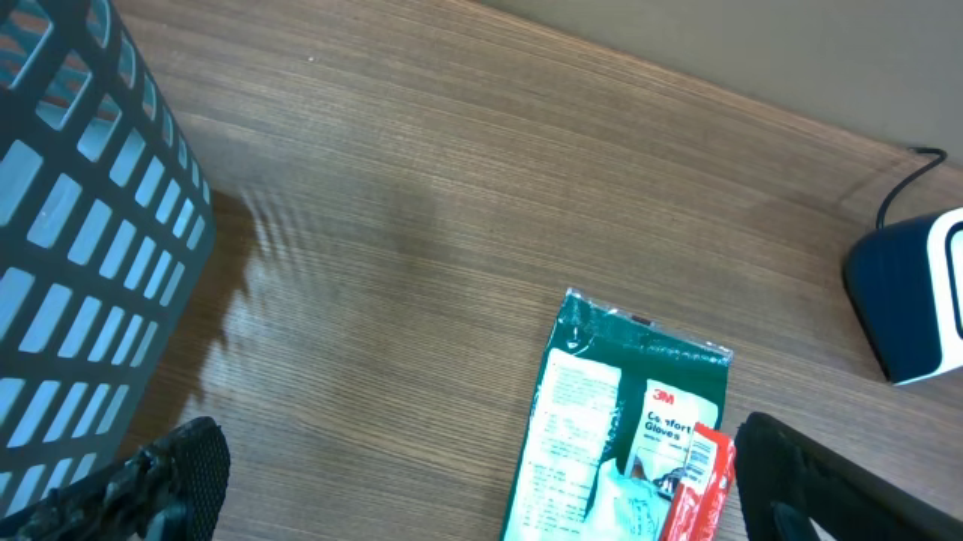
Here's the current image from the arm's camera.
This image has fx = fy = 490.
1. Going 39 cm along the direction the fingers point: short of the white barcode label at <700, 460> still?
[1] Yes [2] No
2
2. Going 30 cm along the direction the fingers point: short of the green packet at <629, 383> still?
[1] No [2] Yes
1
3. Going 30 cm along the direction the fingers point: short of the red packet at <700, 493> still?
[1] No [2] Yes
1
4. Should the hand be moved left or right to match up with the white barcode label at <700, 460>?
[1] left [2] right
2
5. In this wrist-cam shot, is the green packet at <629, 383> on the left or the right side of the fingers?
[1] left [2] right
2
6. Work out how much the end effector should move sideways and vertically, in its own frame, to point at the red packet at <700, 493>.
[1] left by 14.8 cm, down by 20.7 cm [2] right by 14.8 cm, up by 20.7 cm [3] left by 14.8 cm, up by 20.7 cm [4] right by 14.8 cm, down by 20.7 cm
4
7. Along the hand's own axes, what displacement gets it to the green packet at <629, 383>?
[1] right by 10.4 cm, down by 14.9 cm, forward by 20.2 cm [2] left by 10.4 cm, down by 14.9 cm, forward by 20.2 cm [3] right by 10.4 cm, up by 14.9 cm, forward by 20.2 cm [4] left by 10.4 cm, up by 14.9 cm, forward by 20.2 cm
1
